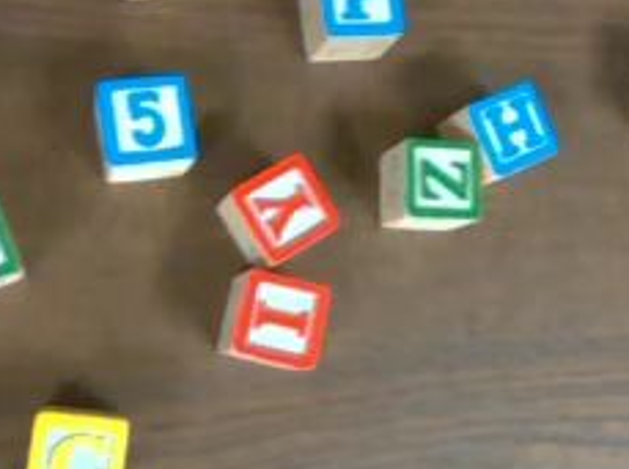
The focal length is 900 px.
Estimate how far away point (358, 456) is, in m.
0.348
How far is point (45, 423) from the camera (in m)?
0.289
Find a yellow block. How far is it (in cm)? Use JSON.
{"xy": [78, 440], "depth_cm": 29.1}
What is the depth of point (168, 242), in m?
0.333
